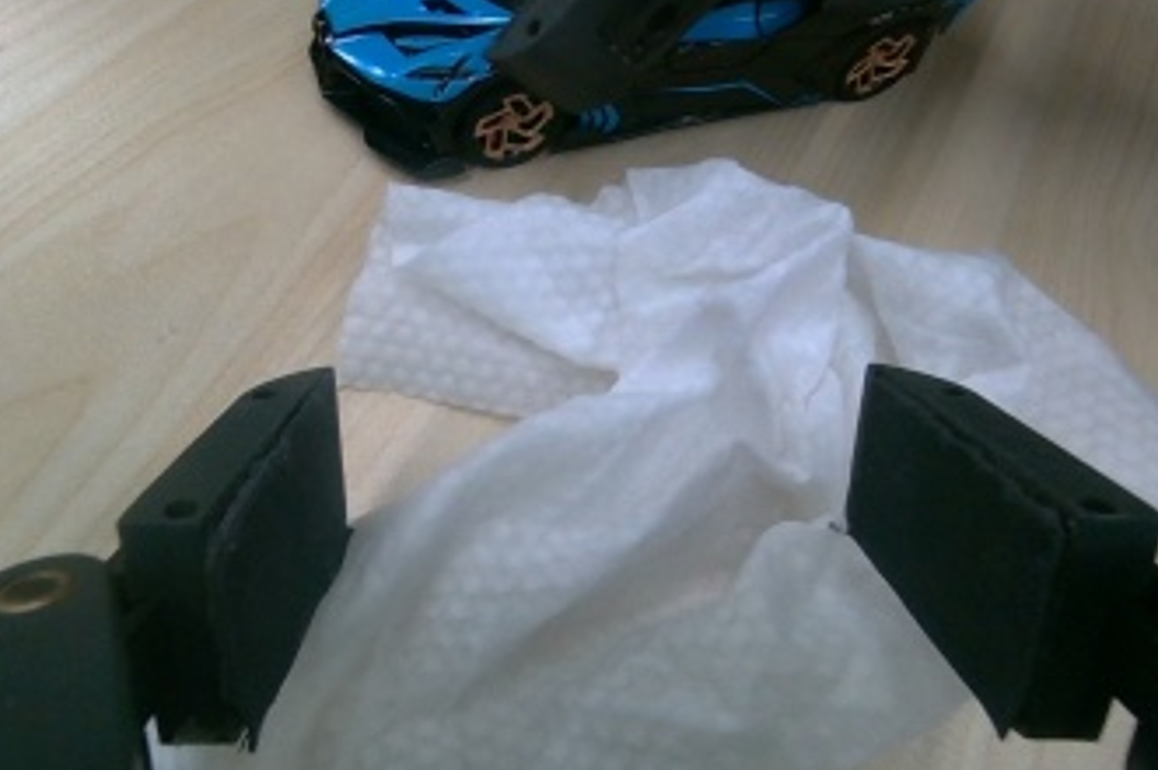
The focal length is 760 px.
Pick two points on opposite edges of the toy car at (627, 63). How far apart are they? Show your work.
Actual span ≈ 13.7 cm
Opposite edges: (313, 63), (918, 63)
Span in pixels = 918 − 313 = 605 px
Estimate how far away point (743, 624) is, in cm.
10.1
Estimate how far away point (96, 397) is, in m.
0.127
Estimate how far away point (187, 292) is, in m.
0.138
